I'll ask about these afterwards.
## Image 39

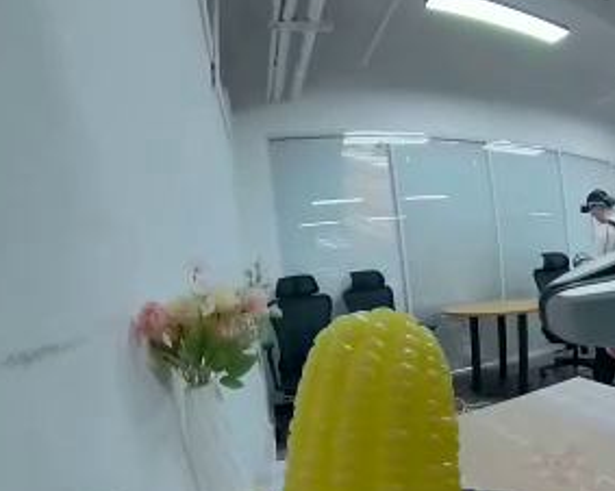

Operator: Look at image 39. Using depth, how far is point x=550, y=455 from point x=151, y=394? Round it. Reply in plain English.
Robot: About 61 cm.
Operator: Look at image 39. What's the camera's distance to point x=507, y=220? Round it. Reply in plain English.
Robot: I'd say 301 cm.
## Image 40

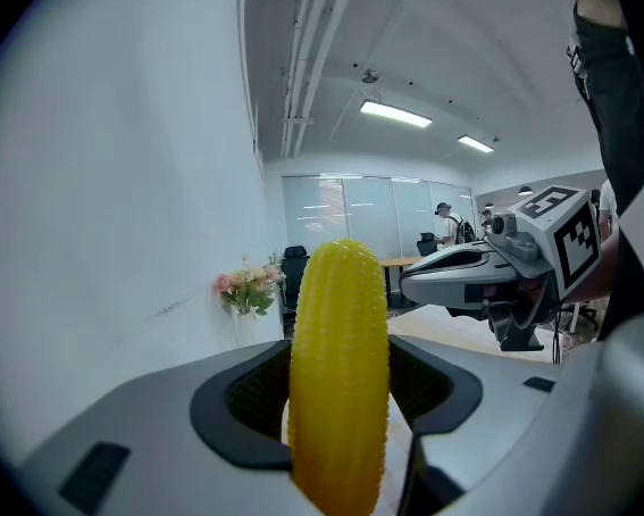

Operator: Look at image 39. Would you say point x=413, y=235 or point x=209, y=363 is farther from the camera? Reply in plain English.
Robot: That's point x=413, y=235.
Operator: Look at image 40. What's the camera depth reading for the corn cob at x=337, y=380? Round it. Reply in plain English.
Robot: The depth is 8 cm.
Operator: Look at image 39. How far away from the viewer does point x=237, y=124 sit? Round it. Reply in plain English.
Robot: It's about 280 cm away.
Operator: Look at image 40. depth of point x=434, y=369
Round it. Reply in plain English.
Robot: The depth is 6 cm.
